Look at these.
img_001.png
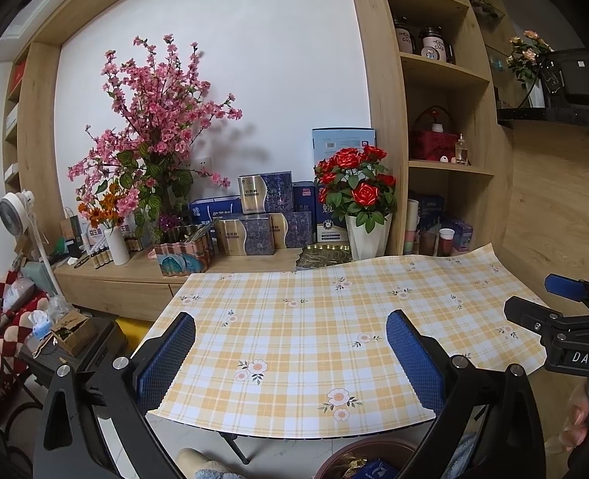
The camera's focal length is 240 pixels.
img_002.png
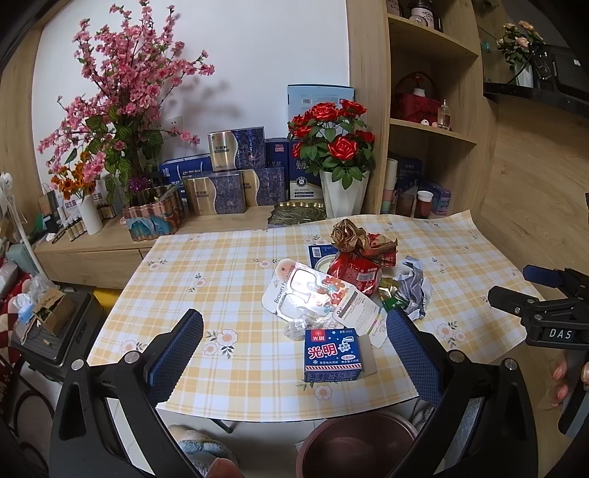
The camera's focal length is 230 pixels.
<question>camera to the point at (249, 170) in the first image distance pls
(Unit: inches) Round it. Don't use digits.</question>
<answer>Forty-two inches.</answer>
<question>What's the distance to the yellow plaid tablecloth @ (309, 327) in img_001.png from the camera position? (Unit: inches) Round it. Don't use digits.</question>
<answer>Twenty-one inches.</answer>
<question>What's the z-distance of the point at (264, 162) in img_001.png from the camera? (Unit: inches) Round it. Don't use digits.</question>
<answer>Forty-two inches.</answer>
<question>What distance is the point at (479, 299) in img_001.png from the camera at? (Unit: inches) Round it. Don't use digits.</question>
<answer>Twenty-one inches.</answer>
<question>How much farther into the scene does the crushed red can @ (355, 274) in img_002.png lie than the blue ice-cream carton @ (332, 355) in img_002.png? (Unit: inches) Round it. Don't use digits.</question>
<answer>Five inches.</answer>
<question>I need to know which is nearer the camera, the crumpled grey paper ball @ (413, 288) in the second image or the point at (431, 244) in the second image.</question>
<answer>The crumpled grey paper ball @ (413, 288) in the second image.</answer>
